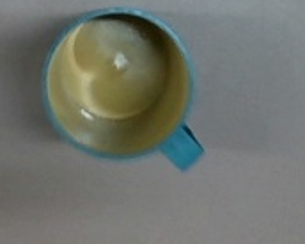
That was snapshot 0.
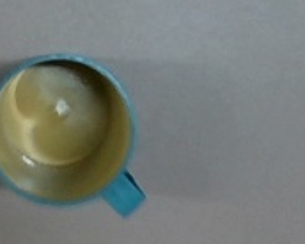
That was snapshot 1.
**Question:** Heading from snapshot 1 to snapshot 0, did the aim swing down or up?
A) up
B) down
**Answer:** B)

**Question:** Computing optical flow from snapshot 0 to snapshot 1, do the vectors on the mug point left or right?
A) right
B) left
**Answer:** B)

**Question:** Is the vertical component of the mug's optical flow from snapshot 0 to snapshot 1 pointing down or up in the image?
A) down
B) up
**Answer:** A)

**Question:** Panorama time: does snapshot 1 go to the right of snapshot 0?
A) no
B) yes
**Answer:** B)

